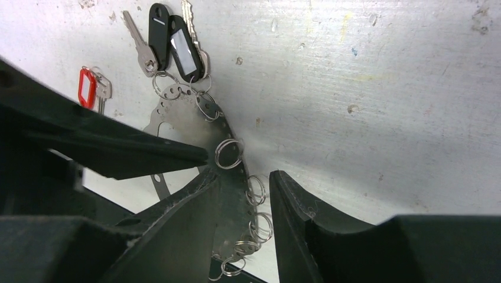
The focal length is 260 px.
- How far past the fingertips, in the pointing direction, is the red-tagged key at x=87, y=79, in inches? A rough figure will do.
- For the fingertips to be even with the red-tagged key at x=87, y=79, the arm must advance 5 in.
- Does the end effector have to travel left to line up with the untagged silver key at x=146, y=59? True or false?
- True.
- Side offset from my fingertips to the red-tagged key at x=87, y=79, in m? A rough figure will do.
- The left-right offset of the red-tagged key at x=87, y=79 with respect to the end effector is 0.16 m to the left.
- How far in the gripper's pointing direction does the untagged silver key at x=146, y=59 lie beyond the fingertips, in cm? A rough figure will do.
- In the gripper's forward direction, the gap from the tips to the untagged silver key at x=146, y=59 measures 10 cm.
